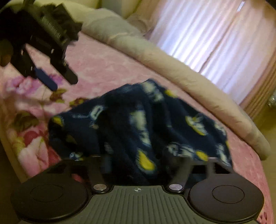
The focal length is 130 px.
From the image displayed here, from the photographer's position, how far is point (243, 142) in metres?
0.649

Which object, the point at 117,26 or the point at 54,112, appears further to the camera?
the point at 117,26

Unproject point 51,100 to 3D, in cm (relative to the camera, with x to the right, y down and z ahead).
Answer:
(-15.7, -3.5, 20.3)

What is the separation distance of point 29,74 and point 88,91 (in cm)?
16.3

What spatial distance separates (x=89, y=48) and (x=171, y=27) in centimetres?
158.5

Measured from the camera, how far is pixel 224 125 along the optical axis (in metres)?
0.664

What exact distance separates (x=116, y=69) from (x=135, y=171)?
0.478m

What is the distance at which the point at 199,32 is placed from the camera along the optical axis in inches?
54.37

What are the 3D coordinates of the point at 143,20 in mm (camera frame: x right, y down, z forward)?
(119, -1571, 1616)

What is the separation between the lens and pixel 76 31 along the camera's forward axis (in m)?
0.464

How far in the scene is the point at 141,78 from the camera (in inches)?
21.81

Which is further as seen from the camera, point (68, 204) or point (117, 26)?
point (117, 26)

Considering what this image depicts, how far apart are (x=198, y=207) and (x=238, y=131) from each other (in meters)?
0.876

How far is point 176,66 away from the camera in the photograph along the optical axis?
73.2 centimetres

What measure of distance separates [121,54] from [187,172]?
84.4cm

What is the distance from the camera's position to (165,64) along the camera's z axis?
72.1cm

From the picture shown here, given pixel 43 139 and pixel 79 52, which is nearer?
pixel 43 139

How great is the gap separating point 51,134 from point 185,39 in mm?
2020

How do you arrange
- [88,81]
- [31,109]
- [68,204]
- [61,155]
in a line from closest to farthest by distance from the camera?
[68,204] < [61,155] < [31,109] < [88,81]

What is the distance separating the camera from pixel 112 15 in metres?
0.975

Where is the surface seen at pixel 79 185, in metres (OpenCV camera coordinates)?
(-0.029, 0.035, 0.055)

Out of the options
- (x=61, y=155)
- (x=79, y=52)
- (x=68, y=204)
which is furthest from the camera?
(x=79, y=52)

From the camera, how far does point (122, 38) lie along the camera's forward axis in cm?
77.8
